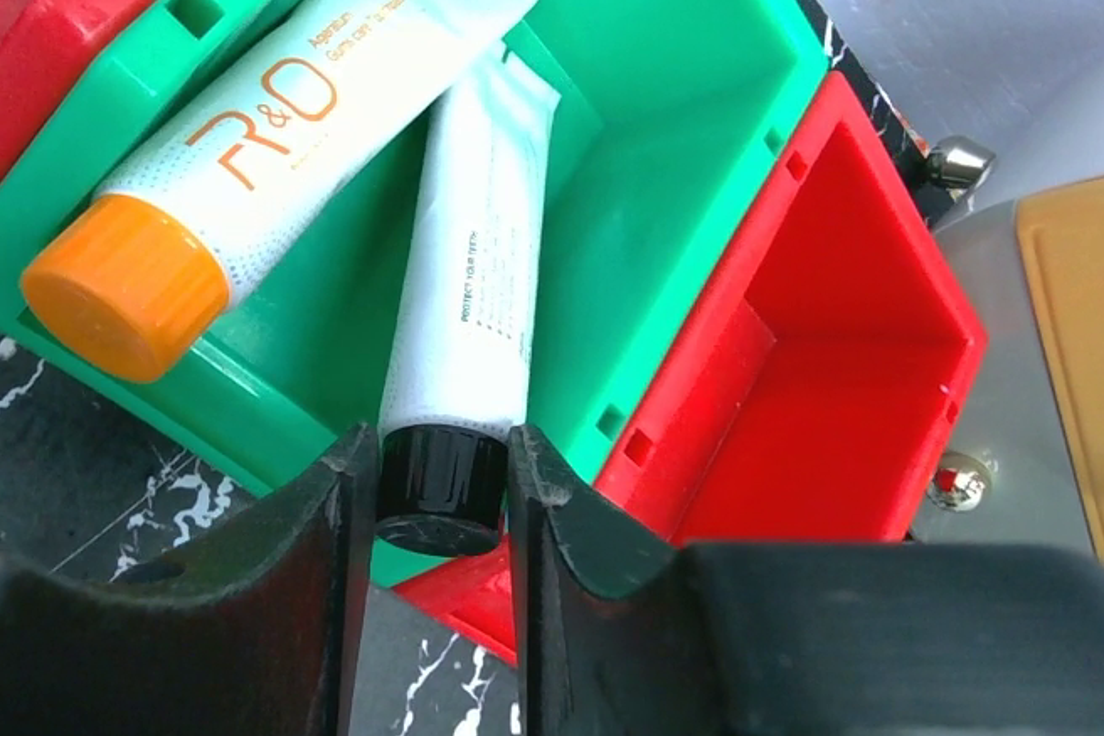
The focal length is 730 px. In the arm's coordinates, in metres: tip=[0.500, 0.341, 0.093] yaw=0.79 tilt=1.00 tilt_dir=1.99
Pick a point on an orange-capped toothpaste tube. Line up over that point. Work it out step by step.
Orange-capped toothpaste tube: at (212, 196)
Spot straight below the gripper: (440, 440)
Error right in the image: about -0.045 m
Error up in the image: about 0.044 m
Image right, in the arm's axes = (cos(yaw), sin(yaw)) = (cos(0.79), sin(0.79)) = (0.704, 0.710)
Image up, in the arm's axes = (-sin(yaw), cos(yaw)) = (-0.710, 0.704)
Move = error right * image right + error up * image up = -0.045 * (0.704, 0.710) + 0.044 * (-0.710, 0.704) = (-0.063, -0.001) m
Target = tip + move = (0.500, 0.341) + (-0.063, -0.001) = (0.437, 0.340) m
Distance to move = sqrt((-0.063)^2 + (-0.001)^2) = 0.063 m
Lined up before the move (within 0.02 m)? 0.063 >= 0.02, so no
